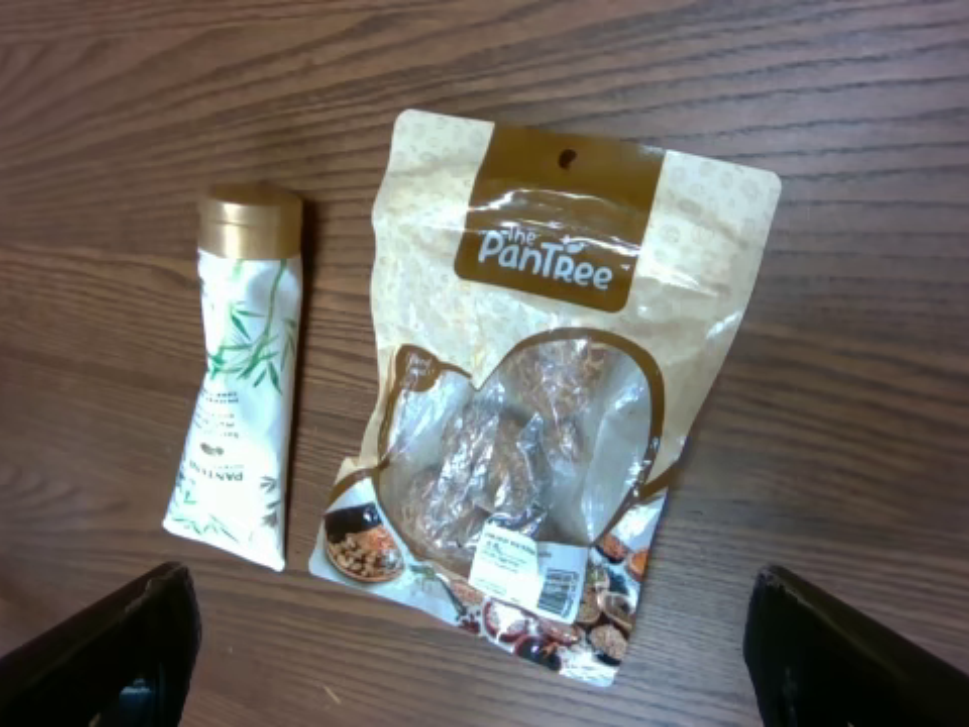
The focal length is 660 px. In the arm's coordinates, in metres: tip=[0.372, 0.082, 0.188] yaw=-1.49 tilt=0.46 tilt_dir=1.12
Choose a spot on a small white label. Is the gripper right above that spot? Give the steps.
Small white label: pixel (525, 572)
Going straight down, the gripper lands at: (651, 365)
Offset right in the image ≈ -0.047 m
Offset up in the image ≈ -0.094 m
Image right, in the arm's axes = (cos(yaw), sin(yaw)) = (cos(-1.49), sin(-1.49)) = (0.081, -0.997)
Image up, in the arm's axes = (-sin(yaw), cos(yaw)) = (0.997, 0.081)
Move = offset right · image right + offset up · image up = -0.047 · (0.081, -0.997) + (-0.094) · (0.997, 0.081) = (-0.098, 0.039) m
Goal = tip + move = (0.372, 0.082) + (-0.098, 0.039) = (0.274, 0.121) m
Distance to move = √((-0.098)² + 0.039²) = 0.105 m
Lined up (within 0.02 m)? 0.105 ≥ 0.02, so no
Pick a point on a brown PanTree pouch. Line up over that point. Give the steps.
Brown PanTree pouch: pixel (570, 245)
Going straight down, the gripper lands at: (651, 365)
Offset right in the image ≈ -0.033 m
Offset up in the image ≈ 0.047 m
Image right, in the arm's axes = (cos(yaw), sin(yaw)) = (cos(-1.49), sin(-1.49)) = (0.081, -0.997)
Image up, in the arm's axes = (-sin(yaw), cos(yaw)) = (0.997, 0.081)
Move = offset right · image right + offset up · image up = -0.033 · (0.081, -0.997) + 0.047 · (0.997, 0.081) = (0.044, 0.037) m
Goal = tip + move = (0.372, 0.082) + (0.044, 0.037) = (0.416, 0.119) m
Distance to move = √(0.044² + 0.037²) = 0.057 m
Lined up before moving (within 0.02 m)? 0.057 ≥ 0.02, so no
